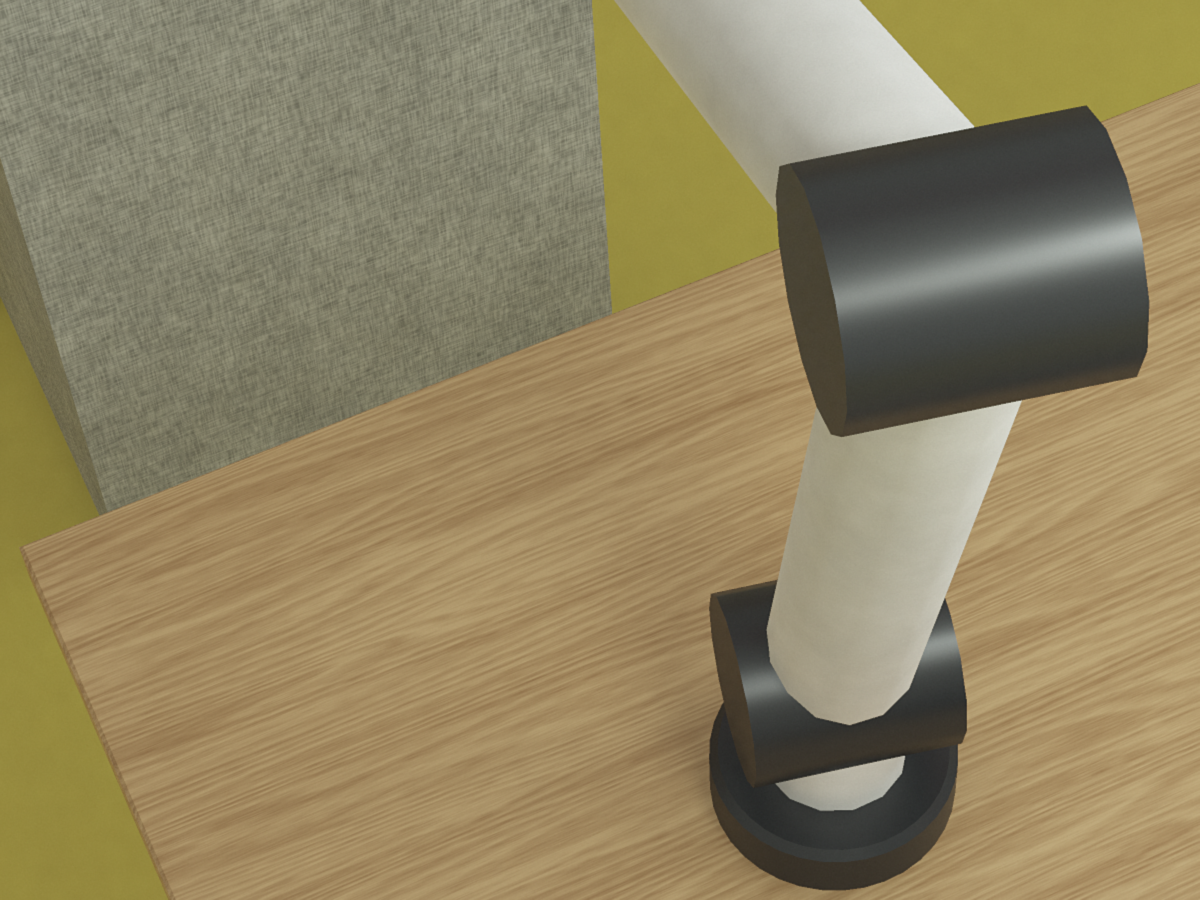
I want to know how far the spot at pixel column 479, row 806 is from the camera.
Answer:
approximately 4.8 feet
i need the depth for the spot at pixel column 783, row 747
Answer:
approximately 4.4 feet
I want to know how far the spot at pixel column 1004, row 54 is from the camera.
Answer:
approximately 9.1 feet
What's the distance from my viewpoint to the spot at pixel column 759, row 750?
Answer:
approximately 4.3 feet
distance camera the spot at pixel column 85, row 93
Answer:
approximately 6.8 feet
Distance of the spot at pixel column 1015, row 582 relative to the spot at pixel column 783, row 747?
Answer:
approximately 0.7 feet
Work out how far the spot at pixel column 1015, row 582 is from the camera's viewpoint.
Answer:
approximately 4.9 feet
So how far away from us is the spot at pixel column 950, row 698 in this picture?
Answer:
approximately 4.4 feet
